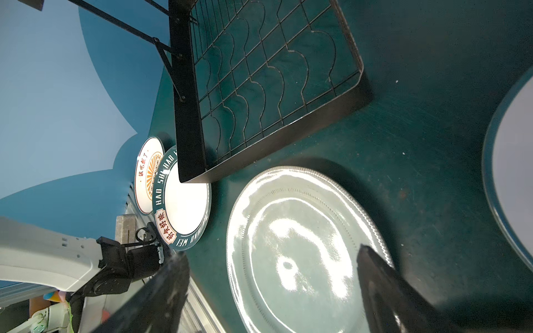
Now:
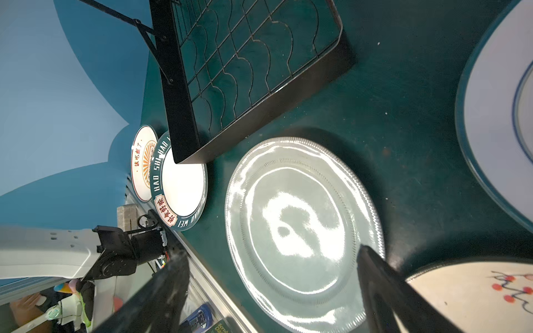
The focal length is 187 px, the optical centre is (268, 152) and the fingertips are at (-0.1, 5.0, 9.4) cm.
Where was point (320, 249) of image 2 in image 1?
[327, 292]
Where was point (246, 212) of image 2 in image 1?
[249, 240]
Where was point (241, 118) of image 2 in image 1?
[251, 146]
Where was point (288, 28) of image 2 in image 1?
[304, 58]
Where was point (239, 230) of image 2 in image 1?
[240, 258]
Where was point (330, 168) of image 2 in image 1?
[342, 203]
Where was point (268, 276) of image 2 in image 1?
[267, 313]
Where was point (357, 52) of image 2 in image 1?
[374, 88]
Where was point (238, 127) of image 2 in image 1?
[247, 153]
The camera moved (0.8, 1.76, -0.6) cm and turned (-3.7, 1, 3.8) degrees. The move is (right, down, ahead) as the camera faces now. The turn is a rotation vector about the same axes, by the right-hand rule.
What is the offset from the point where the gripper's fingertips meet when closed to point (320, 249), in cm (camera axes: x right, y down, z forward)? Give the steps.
Match in image 1: (327, 292)
Lens distortion: small, but non-square pixels can throw off triangulation
Depth ≈ 22.7 cm
Right of the camera ≈ 6.3 cm
Down from the camera ≈ 11.1 cm
From the fingertips = (right, down, depth) - fingertips = (6.3, 11.1, 22.7) - (-0.1, 5.0, 9.4) = (6.4, 6.1, 13.3) cm
If I closed now, would that point be between the fingertips? no
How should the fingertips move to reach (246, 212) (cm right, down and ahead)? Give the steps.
Match in image 1: (249, 240)
Lens distortion: small, but non-square pixels can throw off triangulation
Depth ≈ 29.1 cm
Right of the camera ≈ -3.3 cm
Down from the camera ≈ 8.8 cm
From the fingertips = (right, down, depth) - fingertips = (-3.3, 8.8, 29.1) - (-0.1, 5.0, 9.4) = (-3.2, 3.8, 19.7) cm
If I closed now, would that point be between the fingertips? no
